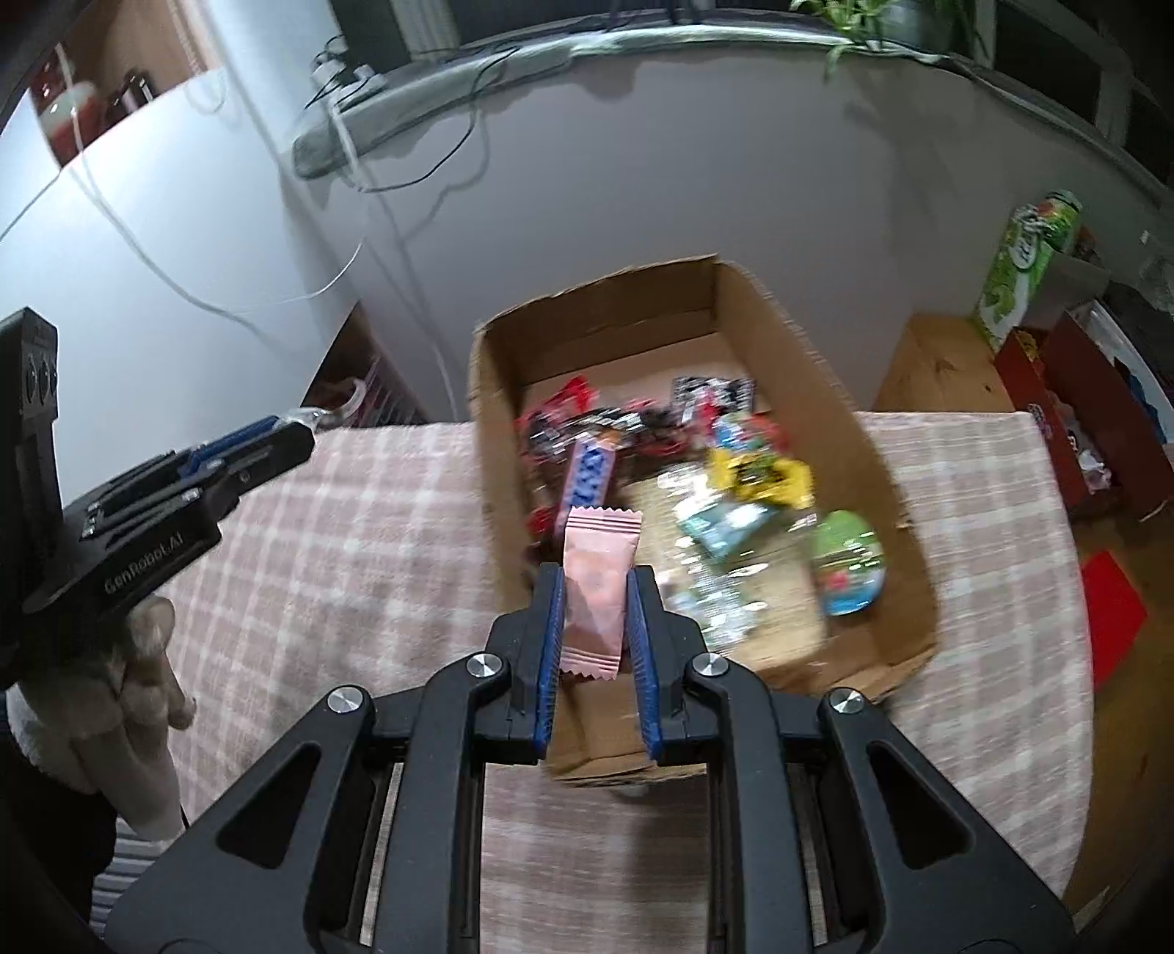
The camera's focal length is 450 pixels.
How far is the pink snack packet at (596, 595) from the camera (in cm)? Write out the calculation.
True size ≈ 4.9 cm
Endpoints: (589, 677), (604, 507)
Apparent size = √((604 - 589)² + (677 - 507)²) = 171 px
Depth = focal length × true size / apparent size = 450 × 4.9 / 171 = 12.9 cm
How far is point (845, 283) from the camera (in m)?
0.589
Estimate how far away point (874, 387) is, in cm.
77.3
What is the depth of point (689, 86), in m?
0.380
